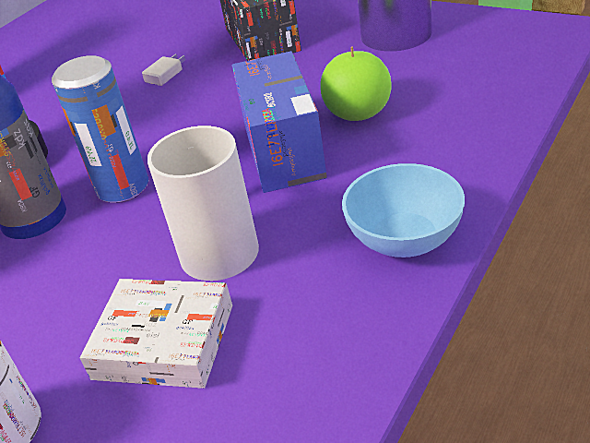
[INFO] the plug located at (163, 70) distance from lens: 884 mm
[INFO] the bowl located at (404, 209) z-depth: 643 mm
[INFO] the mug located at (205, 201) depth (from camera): 564 mm
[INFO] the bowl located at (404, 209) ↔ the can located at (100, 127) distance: 277 mm
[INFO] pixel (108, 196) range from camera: 709 mm
